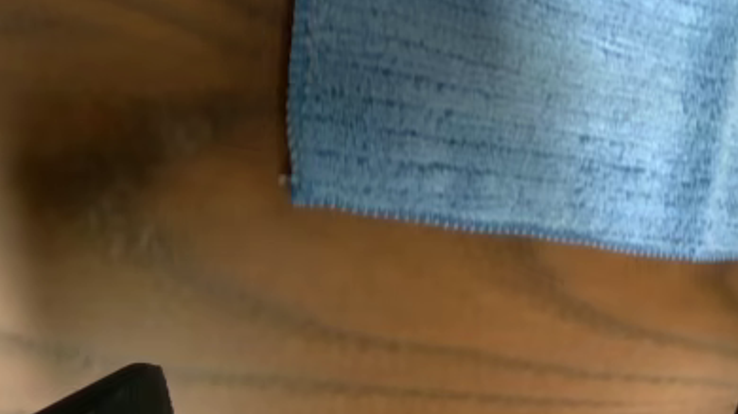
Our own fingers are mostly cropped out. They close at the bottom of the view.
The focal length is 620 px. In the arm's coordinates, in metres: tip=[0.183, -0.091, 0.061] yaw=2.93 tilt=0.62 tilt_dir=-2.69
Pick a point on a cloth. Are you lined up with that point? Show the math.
Cloth: pixel (614, 29)
Spot straight below the gripper: (303, 288)
Error right in the picture ≈ 0.102 m
Error up in the picture ≈ 0.074 m
Picture right, in the arm's axes = (cos(yaw), sin(yaw)) = (cos(2.93), sin(2.93)) = (-0.978, 0.210)
Picture up, in the arm's axes = (-sin(yaw), cos(yaw)) = (-0.210, -0.978)
Move = error right × picture right + error up × picture up = 0.102 × (-0.978, 0.210) + 0.074 × (-0.210, -0.978) = (-0.115, -0.051) m
Target = tip + move = (0.183, -0.091) + (-0.115, -0.051) = (0.068, -0.142) m
Length of the move = √((-0.115)² + (-0.051)²) = 0.126 m
Lined up (within 0.02 m)? 0.126 ≥ 0.02, so no
